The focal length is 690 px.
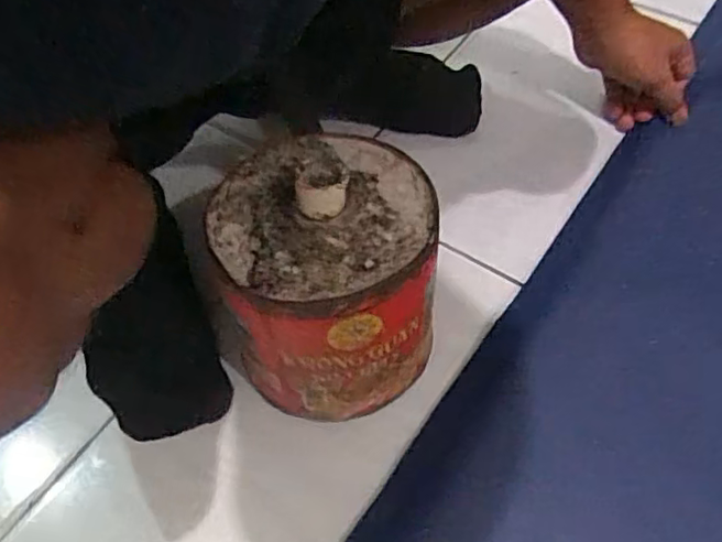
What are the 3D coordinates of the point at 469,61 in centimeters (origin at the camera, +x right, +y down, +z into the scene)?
(11.1, -21.5, 71.0)

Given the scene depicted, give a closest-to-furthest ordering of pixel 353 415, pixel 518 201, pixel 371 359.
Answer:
1. pixel 371 359
2. pixel 353 415
3. pixel 518 201

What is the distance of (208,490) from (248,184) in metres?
0.222

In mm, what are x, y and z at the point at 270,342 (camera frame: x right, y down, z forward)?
(-58, 46, 440)

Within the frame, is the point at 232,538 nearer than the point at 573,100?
Yes

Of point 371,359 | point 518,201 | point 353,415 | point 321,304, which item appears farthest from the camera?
point 518,201

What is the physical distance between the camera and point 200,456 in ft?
1.652

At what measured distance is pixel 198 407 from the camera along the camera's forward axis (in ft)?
1.722

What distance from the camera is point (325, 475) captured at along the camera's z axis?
1.619ft

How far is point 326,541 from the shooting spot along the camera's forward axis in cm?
46.9

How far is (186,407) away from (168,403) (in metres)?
0.014

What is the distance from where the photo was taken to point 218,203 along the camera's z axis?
445 millimetres

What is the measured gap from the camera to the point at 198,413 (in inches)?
20.53

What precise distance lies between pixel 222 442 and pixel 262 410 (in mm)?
37

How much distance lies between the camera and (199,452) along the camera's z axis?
1.657 feet

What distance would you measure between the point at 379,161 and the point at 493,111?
0.849 feet

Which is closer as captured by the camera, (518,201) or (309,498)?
(309,498)

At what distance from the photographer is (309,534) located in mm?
472

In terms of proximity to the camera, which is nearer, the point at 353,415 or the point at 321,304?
the point at 321,304

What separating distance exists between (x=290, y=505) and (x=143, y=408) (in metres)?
0.135

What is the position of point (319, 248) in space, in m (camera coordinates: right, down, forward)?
(-0.025, -0.014, 0.418)

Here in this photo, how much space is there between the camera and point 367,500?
1.588 ft

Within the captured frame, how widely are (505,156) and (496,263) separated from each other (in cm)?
12.1
